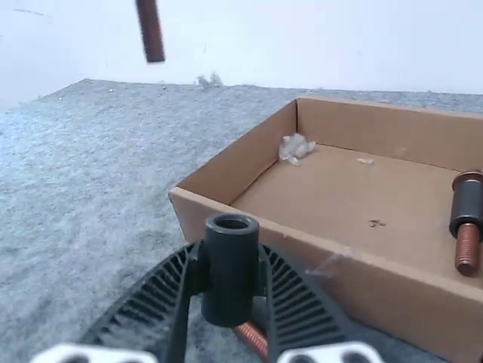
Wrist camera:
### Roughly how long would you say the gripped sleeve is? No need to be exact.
4 centimeters.

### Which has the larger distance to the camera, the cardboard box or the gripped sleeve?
The cardboard box.

